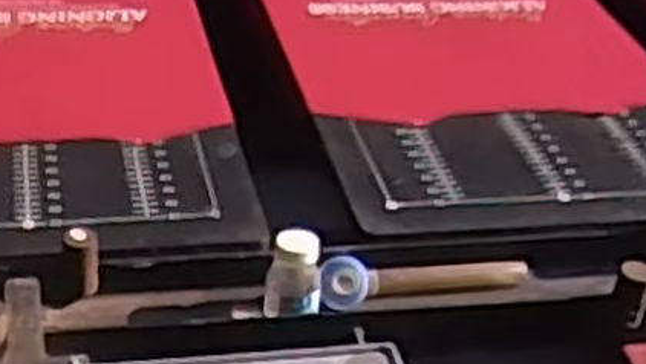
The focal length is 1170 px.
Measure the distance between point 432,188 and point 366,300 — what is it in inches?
7.13

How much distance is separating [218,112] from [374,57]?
0.630 feet

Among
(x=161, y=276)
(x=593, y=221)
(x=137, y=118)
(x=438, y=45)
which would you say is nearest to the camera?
(x=161, y=276)

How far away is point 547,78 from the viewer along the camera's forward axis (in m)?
1.205

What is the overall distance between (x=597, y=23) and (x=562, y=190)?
352 mm

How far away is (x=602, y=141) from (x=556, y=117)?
0.174 ft

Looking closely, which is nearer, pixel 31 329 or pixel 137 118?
pixel 31 329

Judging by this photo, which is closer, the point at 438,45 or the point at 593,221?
the point at 593,221

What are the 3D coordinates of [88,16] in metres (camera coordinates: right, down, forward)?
(-0.251, -0.178, 1.239)

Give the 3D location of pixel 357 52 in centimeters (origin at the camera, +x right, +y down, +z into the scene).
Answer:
(3.5, -13.2, 121.2)

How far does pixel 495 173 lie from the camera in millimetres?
1047

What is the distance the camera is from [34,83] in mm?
1123

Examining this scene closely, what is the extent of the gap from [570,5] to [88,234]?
0.735 m

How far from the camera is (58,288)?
0.849m

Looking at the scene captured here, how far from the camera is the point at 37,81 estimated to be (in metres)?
1.128

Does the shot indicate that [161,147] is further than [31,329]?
Yes

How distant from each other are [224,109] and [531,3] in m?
0.423

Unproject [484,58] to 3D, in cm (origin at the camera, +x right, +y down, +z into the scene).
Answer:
(16.5, -12.7, 123.2)

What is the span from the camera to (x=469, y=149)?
1.074 m

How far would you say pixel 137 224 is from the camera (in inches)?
37.21

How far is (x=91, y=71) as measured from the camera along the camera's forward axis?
1.151m

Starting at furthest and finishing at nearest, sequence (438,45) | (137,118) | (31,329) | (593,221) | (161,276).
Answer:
(438,45) > (137,118) > (593,221) > (161,276) > (31,329)

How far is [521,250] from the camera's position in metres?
0.928
